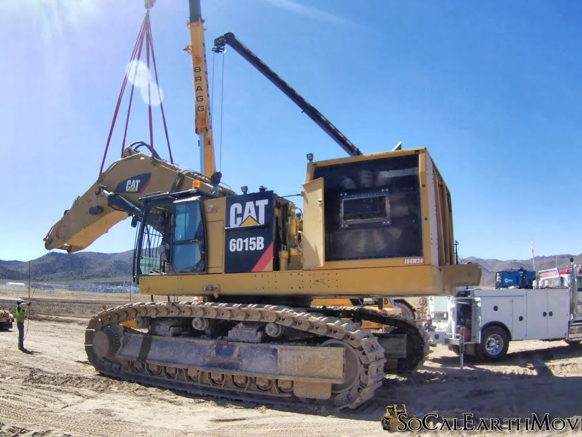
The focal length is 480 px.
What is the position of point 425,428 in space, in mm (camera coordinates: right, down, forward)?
(1649, 2570, 5973)

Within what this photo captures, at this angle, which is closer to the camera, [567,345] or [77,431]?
[77,431]

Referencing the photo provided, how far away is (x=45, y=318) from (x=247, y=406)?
19.9 m

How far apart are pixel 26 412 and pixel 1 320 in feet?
44.5

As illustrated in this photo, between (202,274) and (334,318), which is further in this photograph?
(202,274)

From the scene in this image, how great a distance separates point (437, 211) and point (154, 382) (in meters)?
5.59

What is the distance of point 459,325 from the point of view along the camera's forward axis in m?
12.3

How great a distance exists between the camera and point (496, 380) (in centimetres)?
930

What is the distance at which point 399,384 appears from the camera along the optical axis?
8.77 meters

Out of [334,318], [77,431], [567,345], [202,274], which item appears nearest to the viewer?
[77,431]

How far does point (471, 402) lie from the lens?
24.1ft

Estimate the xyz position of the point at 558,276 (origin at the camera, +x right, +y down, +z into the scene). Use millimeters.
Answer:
(8081, 1749, 14848)

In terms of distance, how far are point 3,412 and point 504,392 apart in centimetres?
756

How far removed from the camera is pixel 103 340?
360 inches

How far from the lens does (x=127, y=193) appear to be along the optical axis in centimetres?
1007

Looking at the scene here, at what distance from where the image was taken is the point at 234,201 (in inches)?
320

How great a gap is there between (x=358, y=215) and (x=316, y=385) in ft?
8.35

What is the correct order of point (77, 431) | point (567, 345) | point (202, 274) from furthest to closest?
1. point (567, 345)
2. point (202, 274)
3. point (77, 431)

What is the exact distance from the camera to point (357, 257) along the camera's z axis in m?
7.18

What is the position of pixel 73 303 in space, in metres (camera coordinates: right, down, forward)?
(-17.07, 6.67, 37.55)

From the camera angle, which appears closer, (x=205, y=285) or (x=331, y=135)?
(x=205, y=285)

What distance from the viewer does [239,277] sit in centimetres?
785

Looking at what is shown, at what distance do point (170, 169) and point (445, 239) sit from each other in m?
5.53
